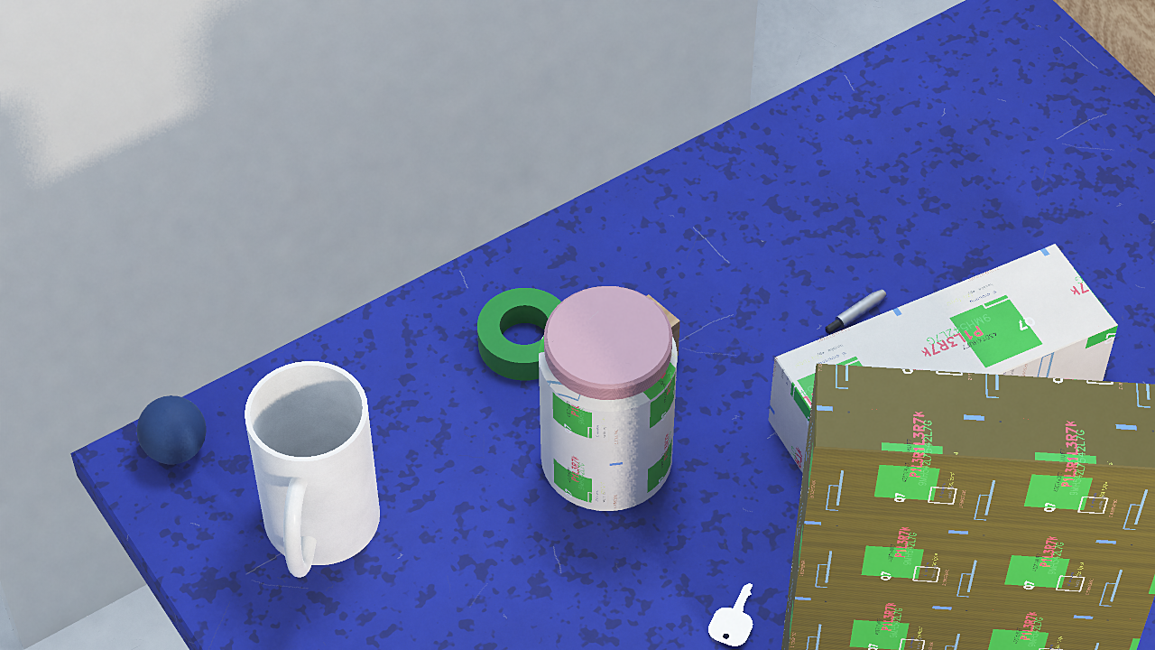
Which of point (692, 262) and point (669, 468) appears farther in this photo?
point (692, 262)

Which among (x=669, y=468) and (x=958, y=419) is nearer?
(x=958, y=419)

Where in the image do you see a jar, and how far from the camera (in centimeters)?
(607, 398), 149.5 centimeters

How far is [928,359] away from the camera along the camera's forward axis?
1.576 metres

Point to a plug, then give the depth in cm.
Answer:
(856,311), 167.5 cm

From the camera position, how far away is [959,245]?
5.639 ft

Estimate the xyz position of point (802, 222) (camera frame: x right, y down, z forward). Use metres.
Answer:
(0.152, -0.069, 1.731)

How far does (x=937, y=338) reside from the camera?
1586 mm

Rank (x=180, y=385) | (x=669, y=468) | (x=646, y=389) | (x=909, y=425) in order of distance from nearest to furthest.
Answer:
(x=909, y=425) < (x=646, y=389) < (x=669, y=468) < (x=180, y=385)

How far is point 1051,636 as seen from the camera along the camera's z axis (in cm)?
139.3

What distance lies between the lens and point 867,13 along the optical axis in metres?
2.831

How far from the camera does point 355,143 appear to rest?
2114 mm

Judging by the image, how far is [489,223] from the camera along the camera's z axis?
230.3 centimetres

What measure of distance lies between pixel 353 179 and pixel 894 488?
0.944 m

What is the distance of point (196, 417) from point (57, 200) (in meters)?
0.423

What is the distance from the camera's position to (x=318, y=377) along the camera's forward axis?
1.529 m

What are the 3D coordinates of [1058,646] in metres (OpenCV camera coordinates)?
(0.262, 0.175, 1.401)

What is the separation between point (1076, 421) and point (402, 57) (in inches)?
36.33

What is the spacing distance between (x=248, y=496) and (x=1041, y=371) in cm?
49.8
